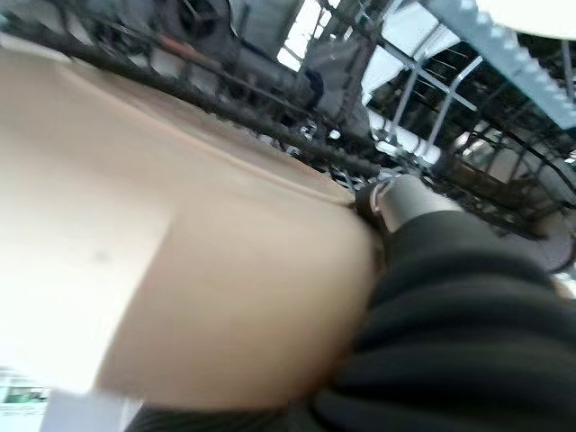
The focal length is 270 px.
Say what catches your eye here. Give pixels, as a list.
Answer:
- beige plate (180,269)

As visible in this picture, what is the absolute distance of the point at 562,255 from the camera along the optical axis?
0.841 feet
